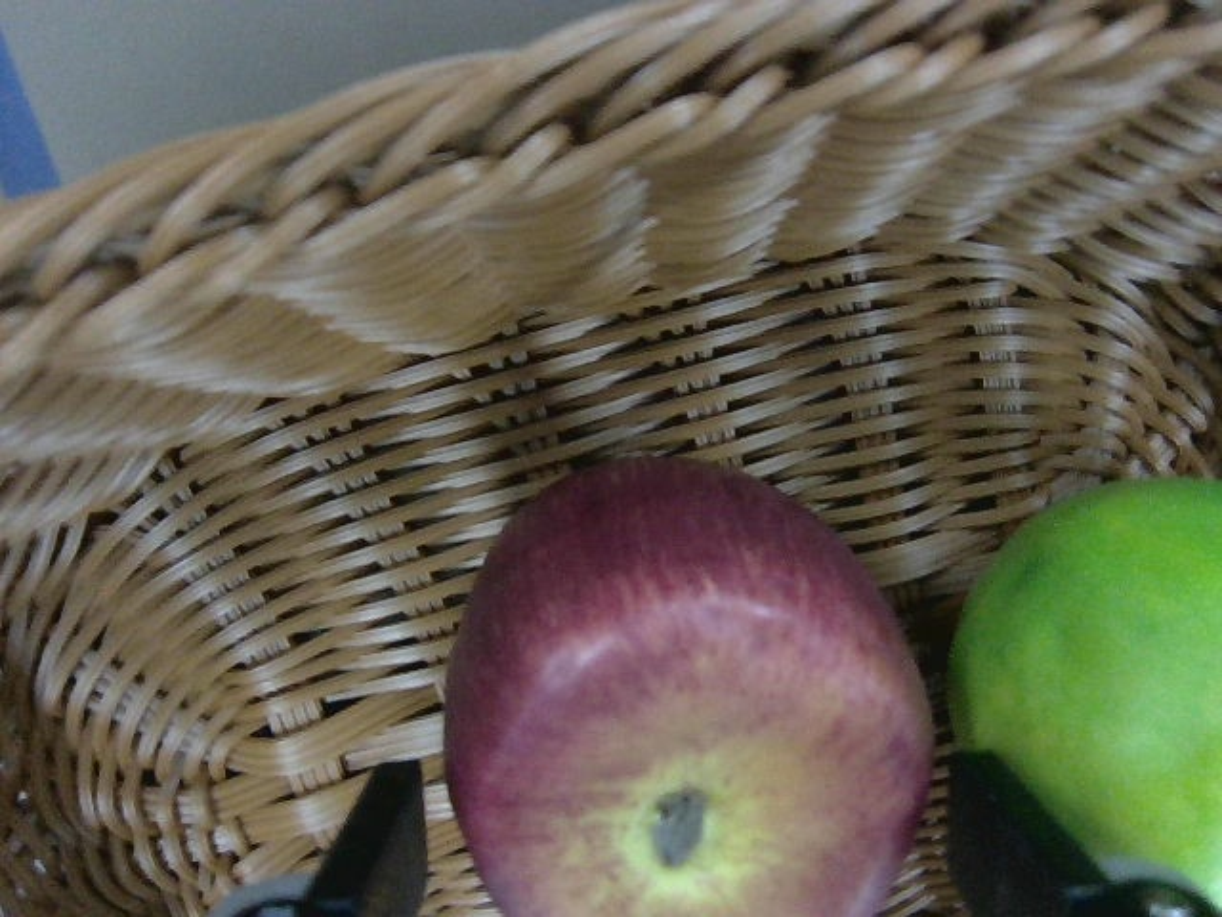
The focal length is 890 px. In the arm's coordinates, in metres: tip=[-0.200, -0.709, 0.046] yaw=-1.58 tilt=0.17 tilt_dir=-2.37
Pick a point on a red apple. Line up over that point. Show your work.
Red apple: pixel (688, 690)
Going straight down, the gripper lands at: (653, 697)
Gap right in the picture ≈ -0.005 m (measured in the arm's xy plane; from this camera angle, the point appears right of the landing spot)
Gap up in the picture ≈ 0.038 m
Picture right, in the arm's axes = (cos(yaw), sin(yaw)) = (cos(-1.58), sin(-1.58)) = (-0.009, -1.000)
Picture up, in the arm's axes = (-sin(yaw), cos(yaw)) = (1.000, -0.009)
Move = gap right × picture right + gap up × picture up = -0.005 × (-0.009, -1.000) + 0.038 × (1.000, -0.009) = (0.038, 0.005) m
Goal = tip + move = (-0.200, -0.709) + (0.038, 0.005) = (-0.162, -0.704) m
Length of the move = √(0.038² + 0.005²) = 0.038 m
Lined up before the move (within 0.02 m)? 0.038 ≥ 0.02, so no
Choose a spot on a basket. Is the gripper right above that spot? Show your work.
Basket: pixel (382, 344)
Going straight down, the gripper lands at: (653, 697)
Gap right in the picture ≈ -0.047 m
Gap up in the picture ≈ 0.080 m
Picture right, in the arm's axes = (cos(yaw), sin(yaw)) = (cos(-1.58), sin(-1.58)) = (-0.009, -1.000)
Picture up, in the arm's axes = (-sin(yaw), cos(yaw)) = (1.000, -0.009)
Move = gap right × picture right + gap up × picture up = -0.047 × (-0.009, -1.000) + 0.080 × (1.000, -0.009) = (0.080, 0.046) m
Goal = tip + move = (-0.200, -0.709) + (0.080, 0.046) = (-0.120, -0.663) m
Length of the move = √(0.080² + 0.046²) = 0.092 m
Lined up (within 0.02 m)? 0.092 ≥ 0.02, so no
